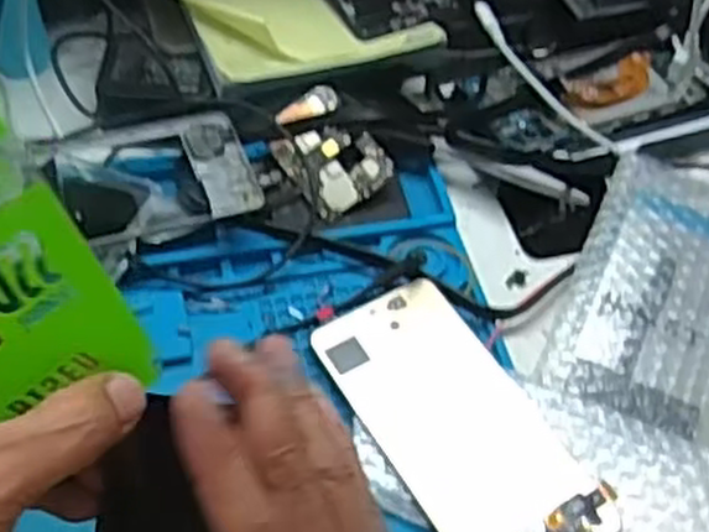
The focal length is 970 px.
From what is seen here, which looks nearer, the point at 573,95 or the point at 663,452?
the point at 663,452

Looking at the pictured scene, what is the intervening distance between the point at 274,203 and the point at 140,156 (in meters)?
0.08

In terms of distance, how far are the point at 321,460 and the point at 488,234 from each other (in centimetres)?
23.0

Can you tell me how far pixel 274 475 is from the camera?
323mm

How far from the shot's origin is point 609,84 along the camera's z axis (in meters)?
0.60

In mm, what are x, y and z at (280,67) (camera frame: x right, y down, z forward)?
(-42, -111, 544)

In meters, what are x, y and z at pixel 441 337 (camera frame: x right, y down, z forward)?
(0.043, 0.035, 0.478)

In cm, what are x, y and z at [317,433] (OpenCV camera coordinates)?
(-1.4, 6.1, 35.6)

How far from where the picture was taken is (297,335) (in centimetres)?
48.7

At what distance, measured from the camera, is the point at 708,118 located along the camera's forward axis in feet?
1.96

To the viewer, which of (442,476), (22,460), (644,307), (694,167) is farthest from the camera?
(694,167)

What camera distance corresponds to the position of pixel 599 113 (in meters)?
0.58

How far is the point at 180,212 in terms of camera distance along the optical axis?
517 mm

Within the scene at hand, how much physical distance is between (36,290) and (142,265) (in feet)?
0.56

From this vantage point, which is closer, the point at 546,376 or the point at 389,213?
the point at 546,376

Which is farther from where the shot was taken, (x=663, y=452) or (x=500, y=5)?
(x=500, y=5)

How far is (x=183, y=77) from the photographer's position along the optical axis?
0.55 metres

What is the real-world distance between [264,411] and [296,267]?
18.8cm

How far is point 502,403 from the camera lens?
0.46 m

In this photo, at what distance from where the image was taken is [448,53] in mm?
602

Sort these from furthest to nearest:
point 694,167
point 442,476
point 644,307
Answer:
point 694,167, point 644,307, point 442,476

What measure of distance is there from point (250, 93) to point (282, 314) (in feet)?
0.43

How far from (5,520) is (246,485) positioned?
0.240 feet
